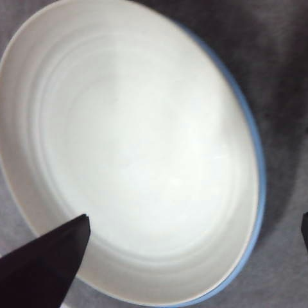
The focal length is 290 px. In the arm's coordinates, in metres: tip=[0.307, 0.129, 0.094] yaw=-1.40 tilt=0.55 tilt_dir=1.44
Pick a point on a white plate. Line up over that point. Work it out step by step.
White plate: pixel (127, 147)
Where the gripper would land: (247, 184)
Gap right in the image ≈ -0.092 m
Gap up in the image ≈ 0.013 m
Image right, in the arm's axes = (cos(yaw), sin(yaw)) = (cos(-1.40), sin(-1.40)) = (0.170, -0.985)
Image up, in the arm's axes = (-sin(yaw), cos(yaw)) = (0.985, 0.170)
Move = gap right × image right + gap up × image up = -0.092 × (0.170, -0.985) + 0.013 × (0.985, 0.170) = (-0.003, 0.093) m
Target = tip + move = (0.307, 0.129) + (-0.003, 0.093) = (0.304, 0.222) m
Distance to move = √((-0.003)² + 0.093²) = 0.093 m
Lined up already (within 0.02 m)? 0.093 ≥ 0.02, so no
